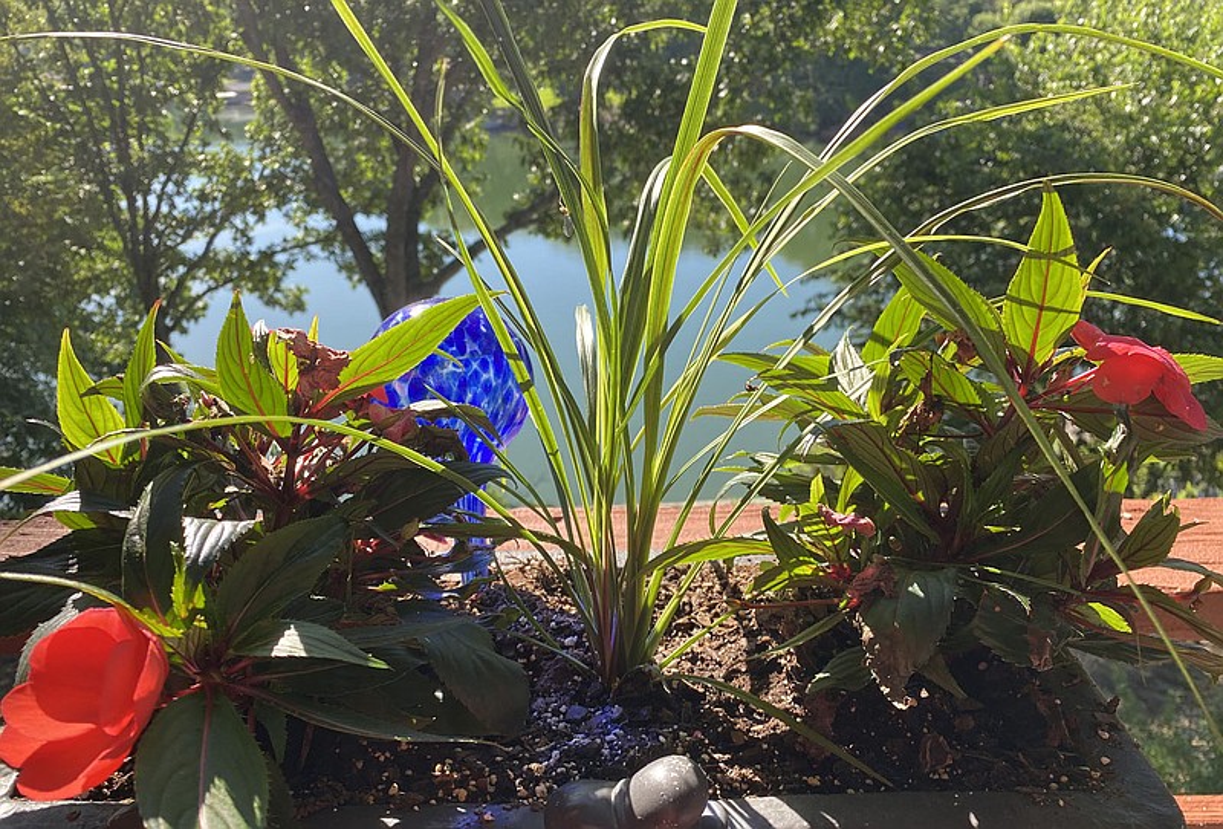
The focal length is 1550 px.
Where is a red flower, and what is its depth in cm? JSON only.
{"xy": [1138, 373], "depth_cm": 70.1}
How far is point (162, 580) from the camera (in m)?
0.651
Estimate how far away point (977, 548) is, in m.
0.751
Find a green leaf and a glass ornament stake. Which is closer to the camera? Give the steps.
Green leaf: pixel (1044, 289), depth ≈ 72.4 cm
Glass ornament stake: pixel (467, 386), depth ≈ 86.3 cm
Depths: 72.4 < 86.3
Closer: green leaf
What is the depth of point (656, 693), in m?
0.789
